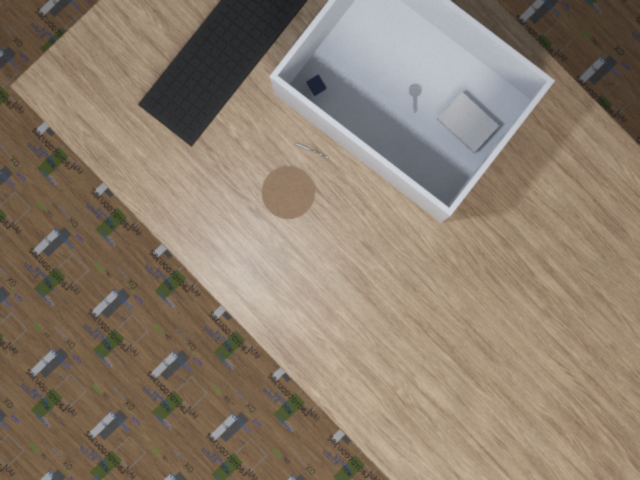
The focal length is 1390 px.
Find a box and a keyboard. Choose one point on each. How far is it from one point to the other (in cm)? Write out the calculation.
Box: at (467, 122), depth ≈ 262.1 cm
Keyboard: at (216, 63), depth ≈ 264.0 cm
Difference in the image plane ≈ 48.9 cm
Depth difference = 264.0 - 262.1 = 1.9 cm
Straight-line distance = √(difference in the image plane² + depth difference²) = √(48.9² + 1.9²) = 48.9 cm
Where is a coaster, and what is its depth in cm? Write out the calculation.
Location: (288, 192)
Edge pixels: (262, 192), (314, 192)
Size in pixels = 314 - 262 = 52 px
Actual size ≈ 9.9 cm
Distance = focal length × actual size / size in pixels = 1390 × 9.9 / 52 = 264.6 cm
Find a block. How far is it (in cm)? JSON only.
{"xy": [316, 85], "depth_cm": 262.0}
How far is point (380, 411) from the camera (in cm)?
262.5
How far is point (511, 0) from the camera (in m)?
3.590
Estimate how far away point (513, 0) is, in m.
3.590
